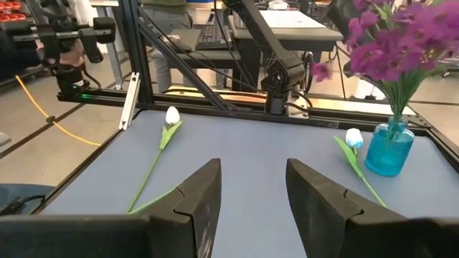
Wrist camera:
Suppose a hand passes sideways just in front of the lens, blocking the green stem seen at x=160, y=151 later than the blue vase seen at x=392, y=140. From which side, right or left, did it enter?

right

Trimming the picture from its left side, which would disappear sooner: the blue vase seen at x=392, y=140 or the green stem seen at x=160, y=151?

the green stem

